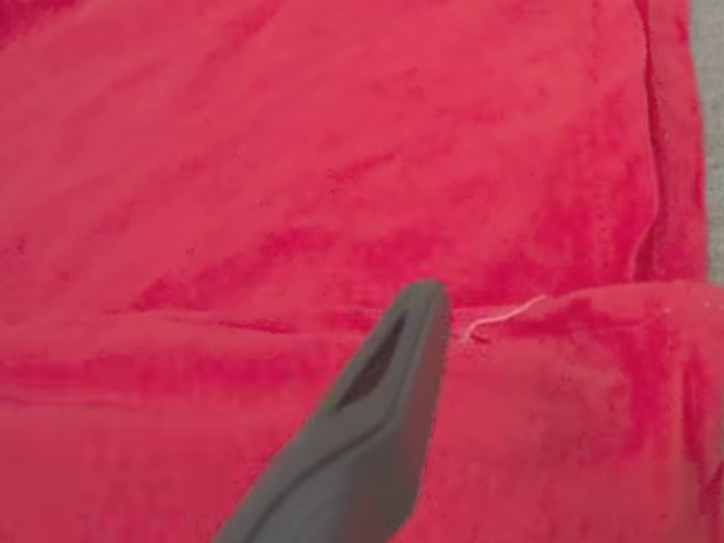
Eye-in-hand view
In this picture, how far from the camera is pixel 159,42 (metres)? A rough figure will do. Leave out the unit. 0.28
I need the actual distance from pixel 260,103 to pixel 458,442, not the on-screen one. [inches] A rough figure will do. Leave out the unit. 5
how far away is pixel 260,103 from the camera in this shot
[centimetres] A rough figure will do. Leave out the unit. 24
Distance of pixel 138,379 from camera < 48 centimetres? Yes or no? Yes
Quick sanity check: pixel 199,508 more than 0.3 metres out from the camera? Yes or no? No
